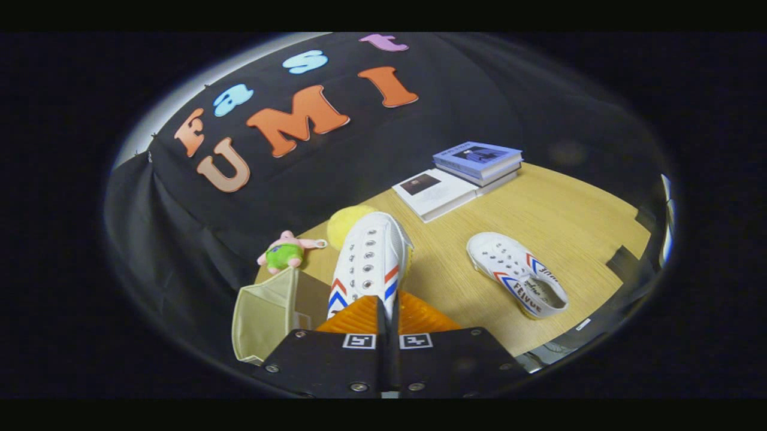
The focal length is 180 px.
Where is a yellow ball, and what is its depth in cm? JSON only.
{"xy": [344, 222], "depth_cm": 41.9}
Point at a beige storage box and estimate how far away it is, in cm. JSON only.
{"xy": [263, 314], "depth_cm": 28.6}
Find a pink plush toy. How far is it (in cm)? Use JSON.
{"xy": [286, 249], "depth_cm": 48.3}
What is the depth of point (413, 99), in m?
0.57
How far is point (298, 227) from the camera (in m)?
0.77
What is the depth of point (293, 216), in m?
0.74
